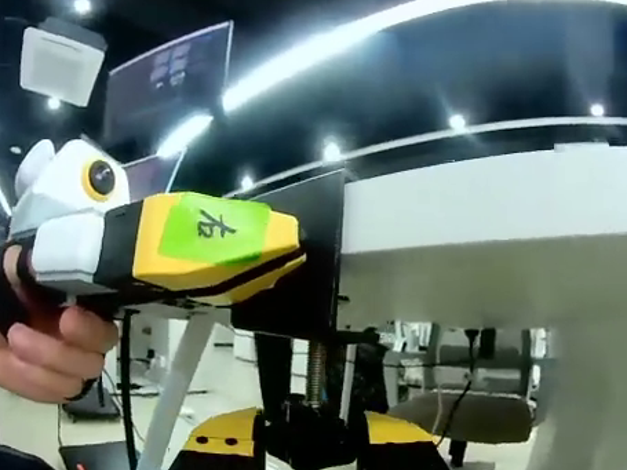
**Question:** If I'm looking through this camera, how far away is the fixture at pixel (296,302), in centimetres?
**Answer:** 9.1 cm.

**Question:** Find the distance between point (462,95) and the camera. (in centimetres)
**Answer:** 252.9 cm.

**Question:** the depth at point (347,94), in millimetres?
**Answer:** 2858 mm.

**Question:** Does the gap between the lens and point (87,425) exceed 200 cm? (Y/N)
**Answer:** N.

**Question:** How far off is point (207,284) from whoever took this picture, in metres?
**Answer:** 0.084 m.

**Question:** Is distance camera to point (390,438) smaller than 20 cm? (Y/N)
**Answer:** Y.

